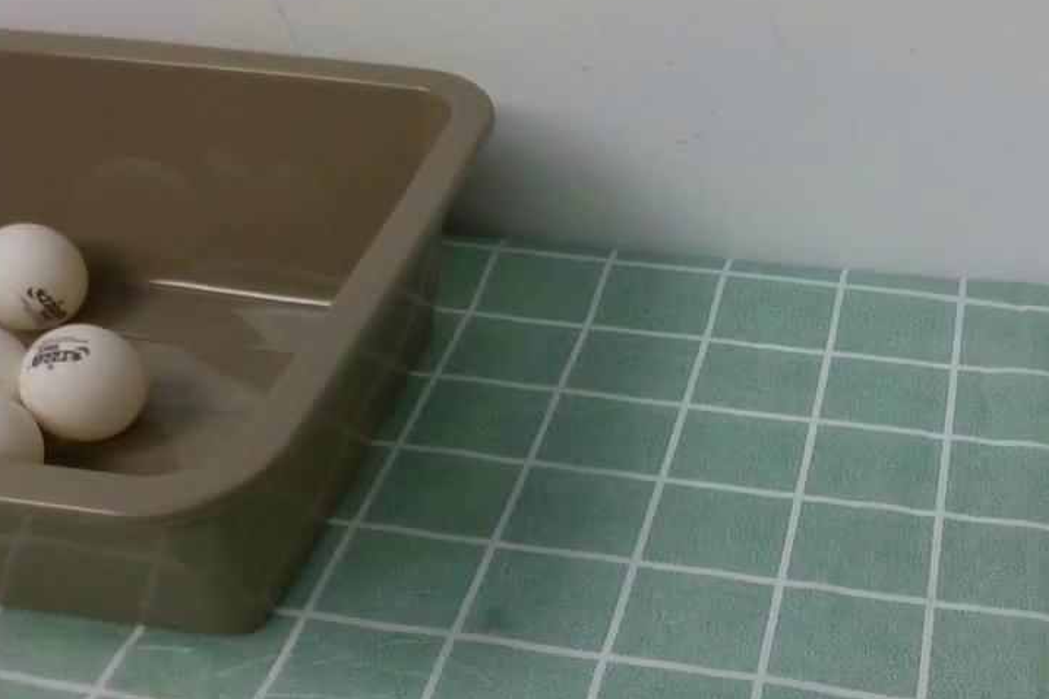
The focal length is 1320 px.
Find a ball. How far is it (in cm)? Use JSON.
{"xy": [27, 262], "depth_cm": 48.9}
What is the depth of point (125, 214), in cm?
51.9
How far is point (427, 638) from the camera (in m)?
0.408
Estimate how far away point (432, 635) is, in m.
0.409
